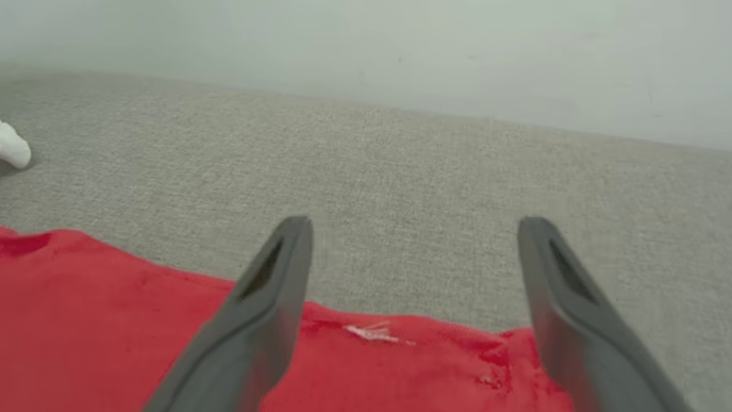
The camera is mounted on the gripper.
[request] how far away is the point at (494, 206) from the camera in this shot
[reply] Approximately 0.260 m.
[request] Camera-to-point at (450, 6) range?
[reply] I'd estimate 0.456 m.
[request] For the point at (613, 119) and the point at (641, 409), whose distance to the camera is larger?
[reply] The point at (613, 119), by depth.
